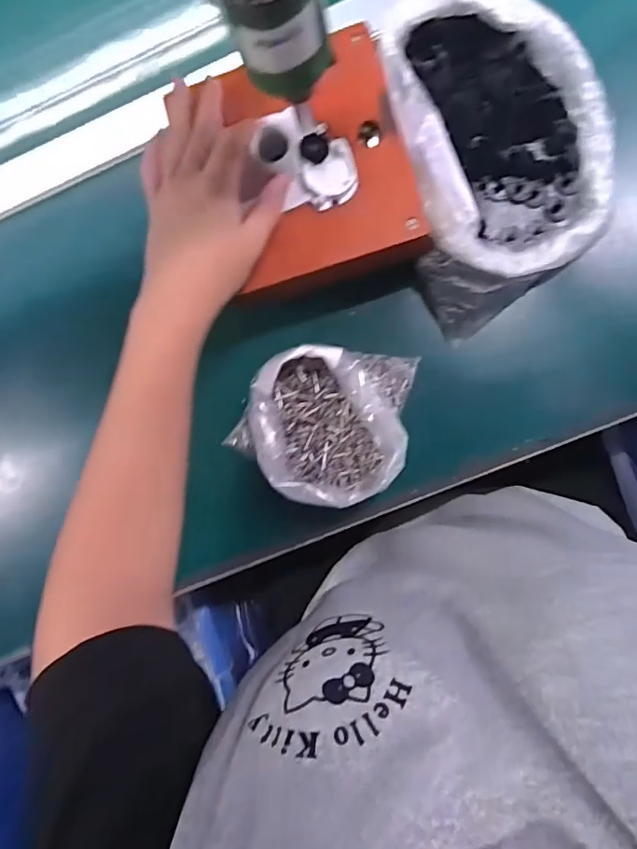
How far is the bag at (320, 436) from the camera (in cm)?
38.3
